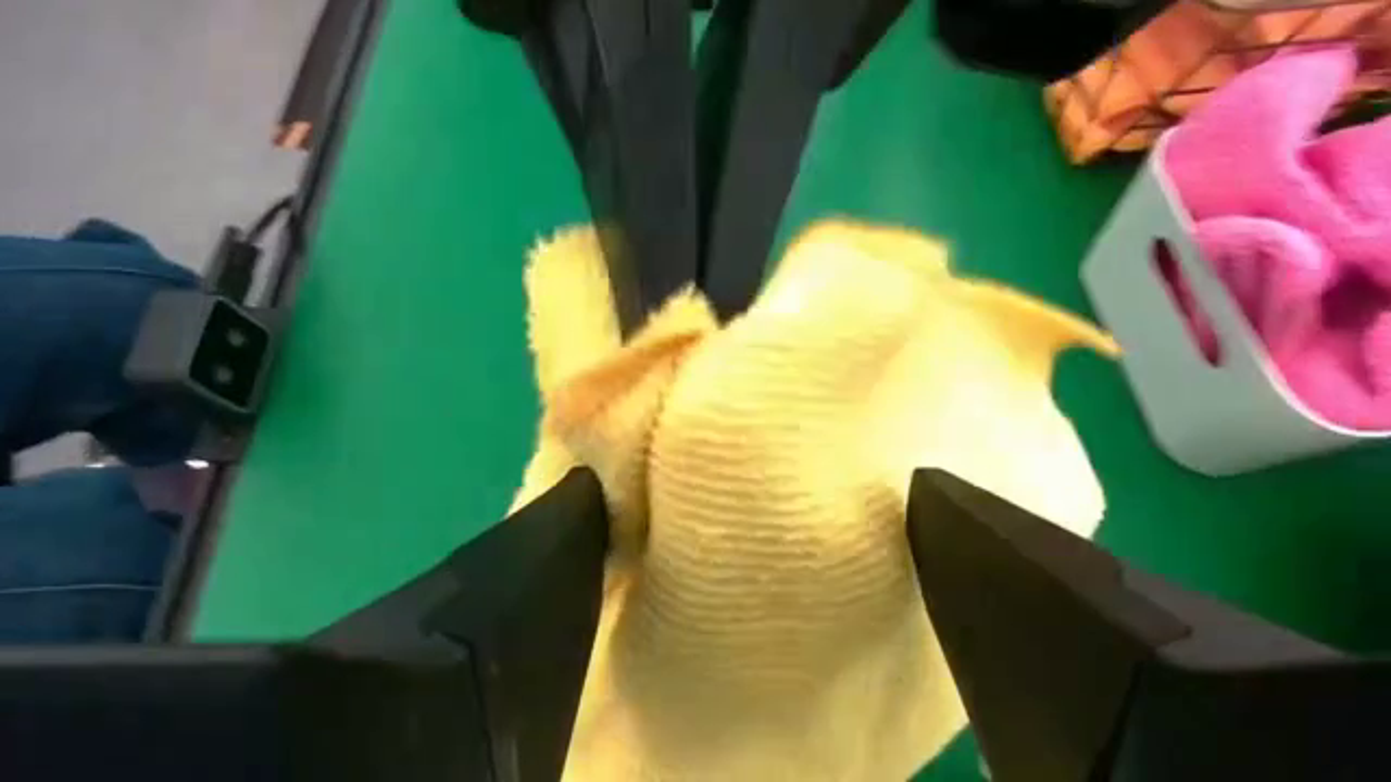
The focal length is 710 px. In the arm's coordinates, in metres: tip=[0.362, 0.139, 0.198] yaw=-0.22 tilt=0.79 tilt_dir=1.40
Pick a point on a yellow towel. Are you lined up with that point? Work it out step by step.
Yellow towel: at (755, 426)
Going straight down, the gripper lands at: (760, 511)
Error right in the image ≈ -0.001 m
Error up in the image ≈ 0.006 m
Image right, in the arm's axes = (cos(yaw), sin(yaw)) = (cos(-0.22), sin(-0.22)) = (0.976, -0.218)
Image up, in the arm's axes = (-sin(yaw), cos(yaw)) = (0.218, 0.976)
Move = error right · image right + error up · image up = -0.001 · (0.976, -0.218) + 0.006 · (0.218, 0.976) = (0.000, 0.006) m
Goal = tip + move = (0.362, 0.139) + (0.000, 0.006) = (0.362, 0.145) m
Distance to move = √(0.000² + 0.006²) = 0.006 m
Lined up (within 0.02 m)? 0.006 < 0.02, so yes
